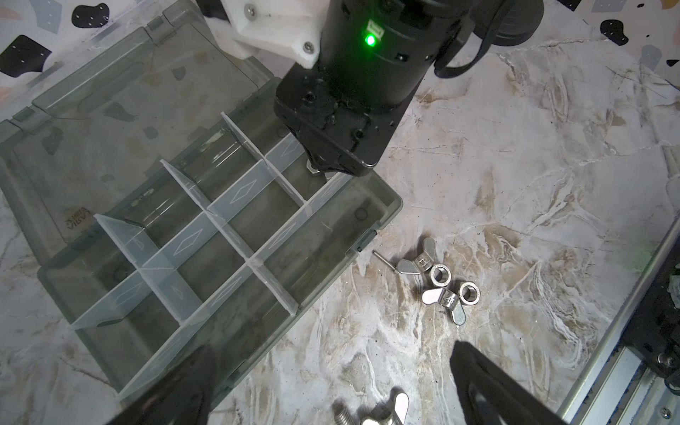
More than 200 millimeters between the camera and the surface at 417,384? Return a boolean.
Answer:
true
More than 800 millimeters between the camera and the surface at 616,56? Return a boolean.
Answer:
false
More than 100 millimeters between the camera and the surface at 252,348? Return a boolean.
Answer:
true
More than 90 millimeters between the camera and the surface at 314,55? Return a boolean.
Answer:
true
